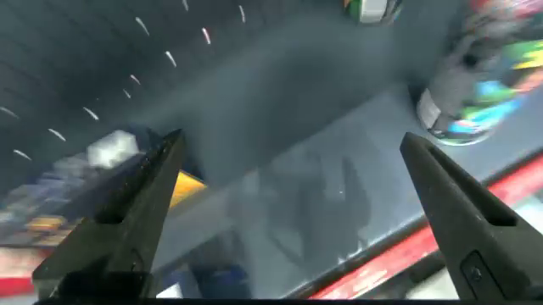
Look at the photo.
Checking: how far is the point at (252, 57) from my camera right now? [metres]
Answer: 0.309 m
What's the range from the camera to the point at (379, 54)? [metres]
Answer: 0.286 m
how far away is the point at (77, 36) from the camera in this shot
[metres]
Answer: 0.217 m
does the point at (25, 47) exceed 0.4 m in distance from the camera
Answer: no
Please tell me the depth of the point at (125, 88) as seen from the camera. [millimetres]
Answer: 275 mm
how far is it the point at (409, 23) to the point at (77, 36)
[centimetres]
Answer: 30.4 cm
